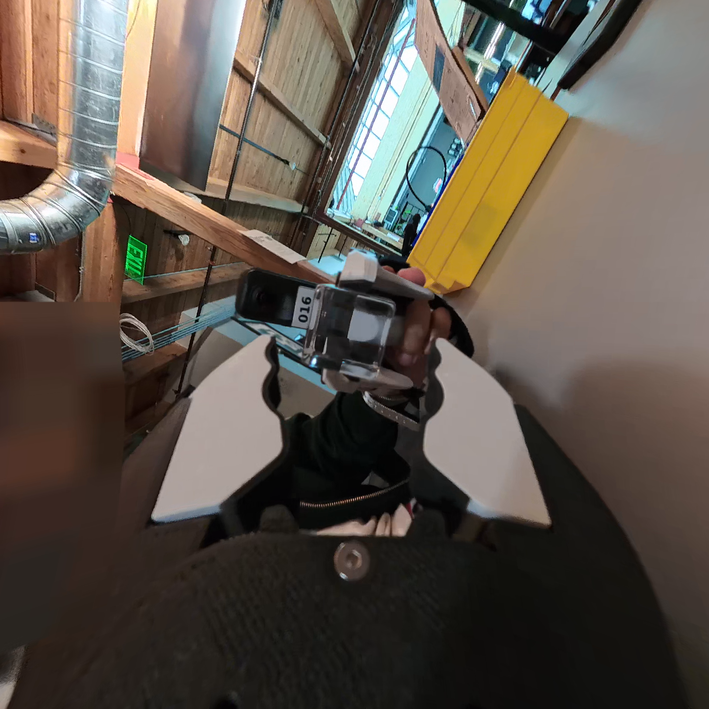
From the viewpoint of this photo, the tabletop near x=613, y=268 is seven inches away.
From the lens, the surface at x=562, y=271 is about nine inches away.
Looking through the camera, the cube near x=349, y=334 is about five inches away.
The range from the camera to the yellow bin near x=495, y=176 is seventeen inches.
